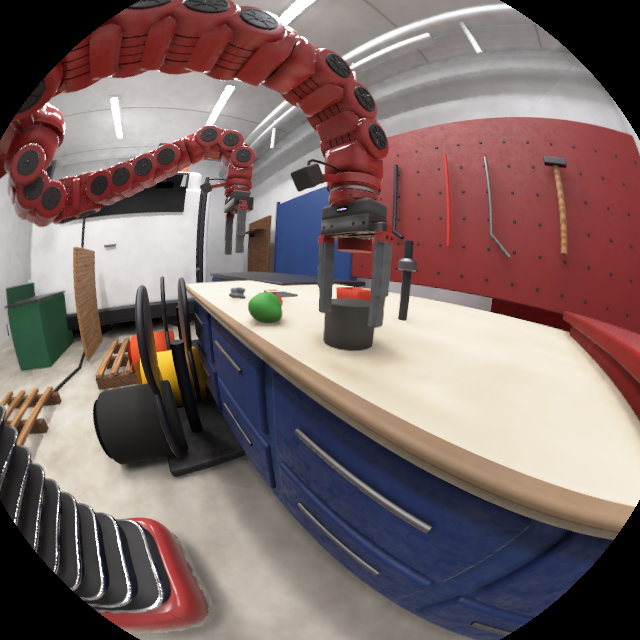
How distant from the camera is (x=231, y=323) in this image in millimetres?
487

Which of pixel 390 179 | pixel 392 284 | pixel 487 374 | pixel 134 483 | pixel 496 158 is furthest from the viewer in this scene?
pixel 392 284

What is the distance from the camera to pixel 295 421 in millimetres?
463

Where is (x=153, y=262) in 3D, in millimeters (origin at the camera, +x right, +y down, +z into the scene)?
(-2633, -909, 2727)

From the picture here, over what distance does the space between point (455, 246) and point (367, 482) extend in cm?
149.1

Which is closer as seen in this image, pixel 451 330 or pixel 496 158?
pixel 451 330

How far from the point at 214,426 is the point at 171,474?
44.1 cm

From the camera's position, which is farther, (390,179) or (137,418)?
(390,179)

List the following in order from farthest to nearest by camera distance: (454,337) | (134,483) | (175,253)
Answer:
(175,253)
(134,483)
(454,337)

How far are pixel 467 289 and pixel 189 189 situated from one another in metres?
4.037

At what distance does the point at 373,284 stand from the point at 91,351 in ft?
10.707

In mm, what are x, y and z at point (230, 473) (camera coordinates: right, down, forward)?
(-475, 815, 911)

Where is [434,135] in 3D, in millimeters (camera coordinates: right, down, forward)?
(887, -1429, 1125)

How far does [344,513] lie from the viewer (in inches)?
14.46

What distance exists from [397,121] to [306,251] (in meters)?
2.454

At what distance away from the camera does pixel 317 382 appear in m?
0.255

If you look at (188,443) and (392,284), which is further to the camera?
(392,284)

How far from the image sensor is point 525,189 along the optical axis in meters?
0.769

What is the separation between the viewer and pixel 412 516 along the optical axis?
0.736ft

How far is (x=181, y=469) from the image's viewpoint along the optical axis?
803mm

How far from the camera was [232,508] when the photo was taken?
0.702m

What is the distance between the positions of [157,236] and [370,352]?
377.8cm

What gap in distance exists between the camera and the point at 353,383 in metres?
0.251
